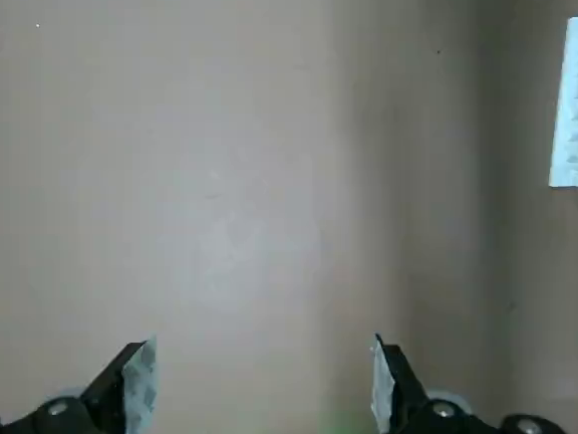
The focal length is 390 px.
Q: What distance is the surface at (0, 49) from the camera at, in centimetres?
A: Roughly 53.4 cm from the viewpoint.
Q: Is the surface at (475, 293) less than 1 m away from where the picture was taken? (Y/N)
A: Y
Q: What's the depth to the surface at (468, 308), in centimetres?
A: Estimated at 59.9 cm.
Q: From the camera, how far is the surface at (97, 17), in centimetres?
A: About 52.2 cm.
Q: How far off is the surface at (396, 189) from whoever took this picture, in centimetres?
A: Roughly 56.2 cm.
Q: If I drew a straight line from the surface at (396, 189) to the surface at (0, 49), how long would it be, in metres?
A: Looks like 0.585 m.
